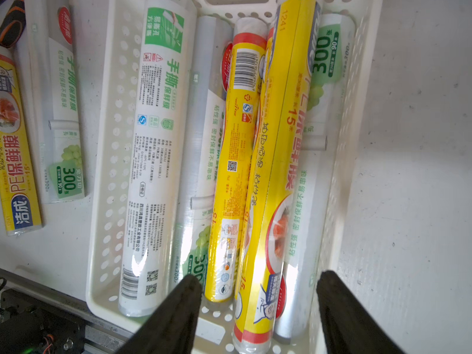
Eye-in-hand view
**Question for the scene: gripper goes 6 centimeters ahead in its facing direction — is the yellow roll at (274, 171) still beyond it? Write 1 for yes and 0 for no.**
1

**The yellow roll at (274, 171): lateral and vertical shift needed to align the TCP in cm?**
To aim the arm at the yellow roll at (274, 171), jog it 1.3 centimeters to the right and 1.3 centimeters up.

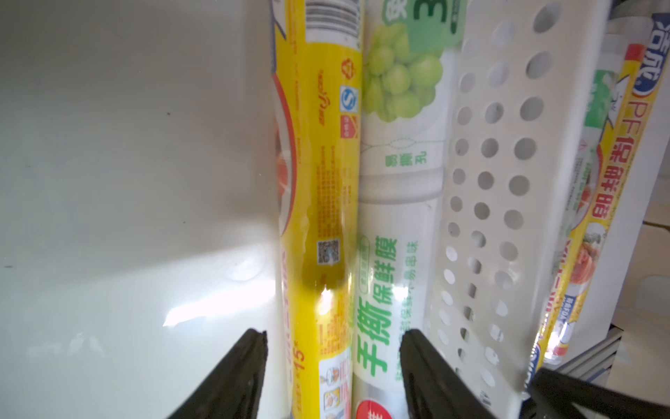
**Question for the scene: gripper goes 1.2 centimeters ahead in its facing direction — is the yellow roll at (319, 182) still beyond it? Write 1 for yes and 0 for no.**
1

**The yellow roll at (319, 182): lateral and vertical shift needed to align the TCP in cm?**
To aim the arm at the yellow roll at (319, 182), jog it 0.6 centimeters to the left and 5.3 centimeters up.

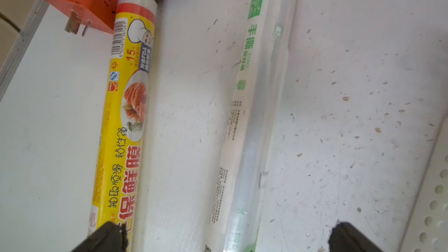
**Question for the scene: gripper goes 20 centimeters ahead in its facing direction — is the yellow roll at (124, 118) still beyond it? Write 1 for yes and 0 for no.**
0

